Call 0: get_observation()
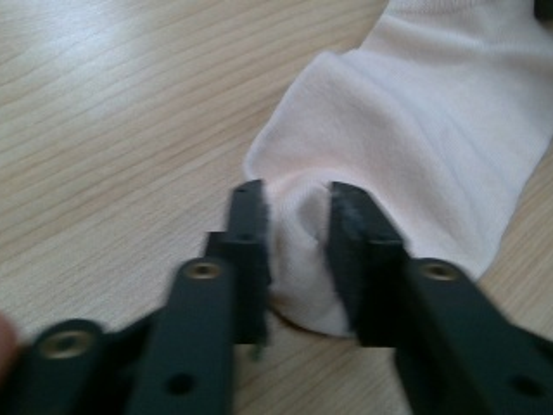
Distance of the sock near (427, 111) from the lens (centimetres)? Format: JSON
{"answer_cm": 14.0}
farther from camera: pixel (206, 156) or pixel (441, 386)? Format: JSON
{"answer": "pixel (206, 156)"}
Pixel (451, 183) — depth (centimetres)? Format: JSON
{"answer_cm": 11.4}
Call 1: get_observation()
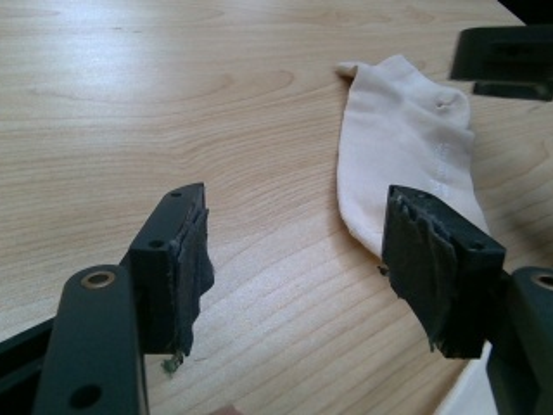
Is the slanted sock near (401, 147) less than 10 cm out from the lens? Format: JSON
{"answer": false}
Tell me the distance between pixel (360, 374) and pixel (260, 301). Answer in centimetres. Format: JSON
{"answer_cm": 4.5}
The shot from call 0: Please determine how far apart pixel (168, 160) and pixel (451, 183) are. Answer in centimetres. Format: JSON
{"answer_cm": 8.8}
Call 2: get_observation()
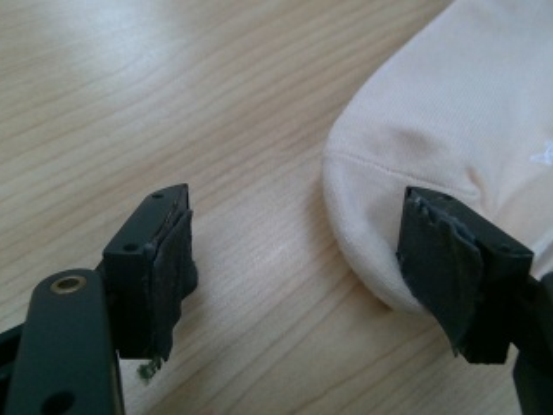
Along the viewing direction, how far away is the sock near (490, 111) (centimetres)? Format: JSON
{"answer_cm": 12.7}
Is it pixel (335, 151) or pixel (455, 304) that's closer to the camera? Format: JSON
{"answer": "pixel (455, 304)"}
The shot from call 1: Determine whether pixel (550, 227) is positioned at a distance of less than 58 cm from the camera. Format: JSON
{"answer": true}
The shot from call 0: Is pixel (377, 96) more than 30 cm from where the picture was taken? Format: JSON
{"answer": false}
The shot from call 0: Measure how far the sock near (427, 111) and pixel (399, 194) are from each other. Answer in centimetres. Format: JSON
{"answer_cm": 4.5}
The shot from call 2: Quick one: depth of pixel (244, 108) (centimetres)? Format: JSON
{"answer_cm": 13.9}
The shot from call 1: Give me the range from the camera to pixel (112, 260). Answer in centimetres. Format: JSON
{"answer_cm": 12.7}
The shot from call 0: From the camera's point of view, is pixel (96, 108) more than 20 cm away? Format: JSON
{"answer": false}
